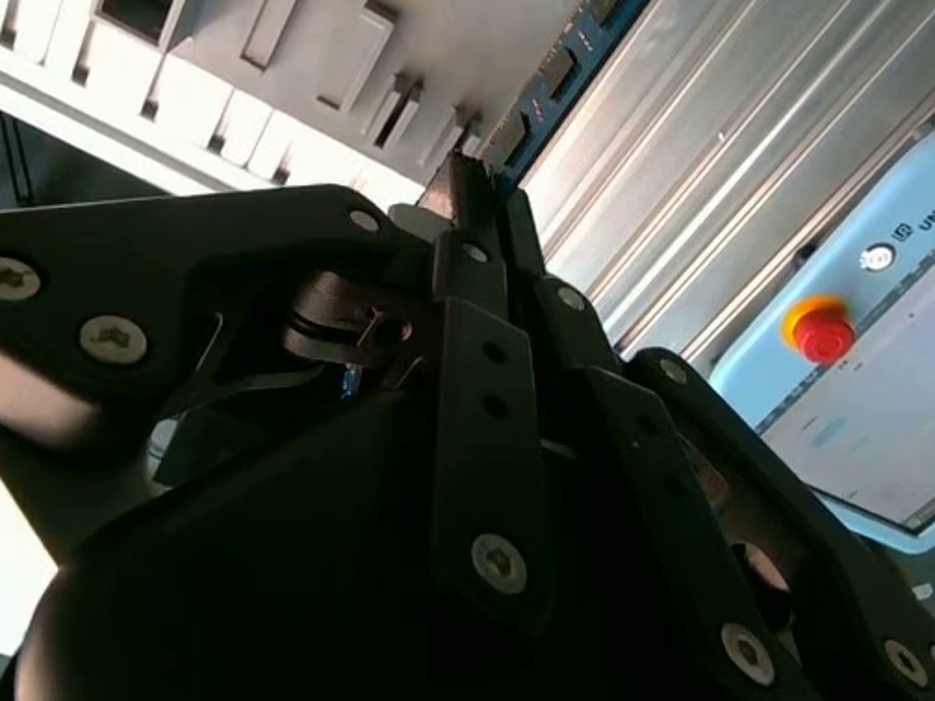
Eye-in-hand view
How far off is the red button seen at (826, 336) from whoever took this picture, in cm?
40 cm.
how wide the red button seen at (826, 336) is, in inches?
1 in.
